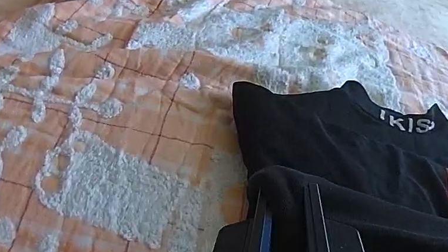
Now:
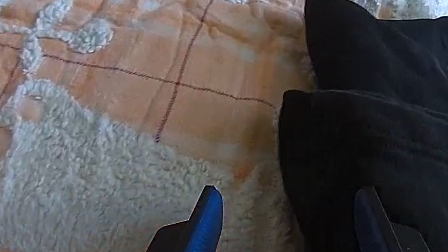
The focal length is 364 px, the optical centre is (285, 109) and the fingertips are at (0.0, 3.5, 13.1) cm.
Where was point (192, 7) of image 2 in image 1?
[166, 92]
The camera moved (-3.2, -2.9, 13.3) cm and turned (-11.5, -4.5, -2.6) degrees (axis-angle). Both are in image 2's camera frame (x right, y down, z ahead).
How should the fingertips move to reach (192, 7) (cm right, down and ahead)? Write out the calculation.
Match in image 1: (166, 92)
Lens distortion: small
With the camera's turn undone = (166, 92) rotated by (11.5, 4.5, 2.6) degrees = (196, 13)
Disparity in y = 13 - 7 = 6 px, too small to triangulate
Depth ~ 18.6 cm
Right of the camera ~ -5.0 cm
Down from the camera ~ -5.4 cm
From the fingertips = (right, down, depth) - fingertips = (-5.0, -5.4, 18.6) - (0.0, 3.5, 13.1) = (-5.0, -8.9, 5.5) cm
Between the fingers? no
